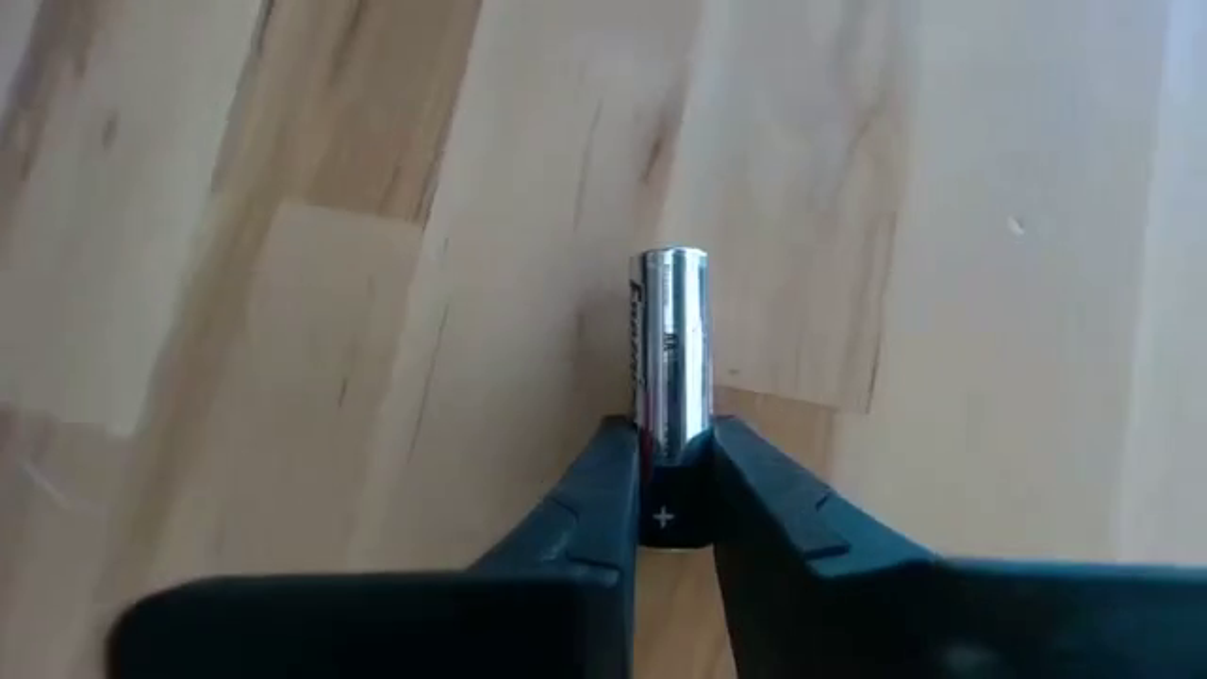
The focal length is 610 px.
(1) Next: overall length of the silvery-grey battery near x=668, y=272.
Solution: About 3.2 cm
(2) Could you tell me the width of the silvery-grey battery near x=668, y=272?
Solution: About 1.1 cm
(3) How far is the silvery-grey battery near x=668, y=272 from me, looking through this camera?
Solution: About 9.1 cm
